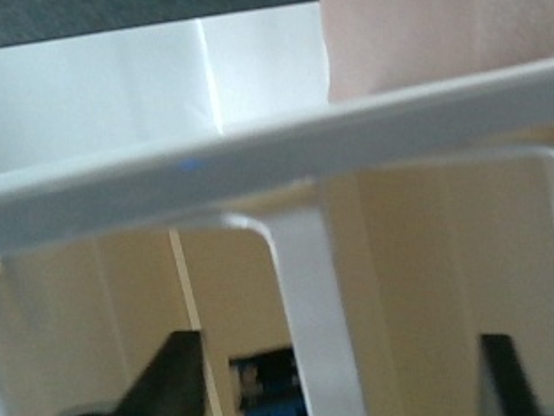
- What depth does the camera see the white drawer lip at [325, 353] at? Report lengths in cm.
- Close to 13.8 cm.
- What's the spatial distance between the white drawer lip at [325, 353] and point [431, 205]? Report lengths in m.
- Somewhere around 0.073 m.
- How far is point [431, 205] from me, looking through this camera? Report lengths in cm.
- Approximately 19.5 cm.
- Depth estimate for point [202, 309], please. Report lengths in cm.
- 23.8 cm, roughly.
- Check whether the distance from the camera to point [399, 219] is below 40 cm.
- Yes
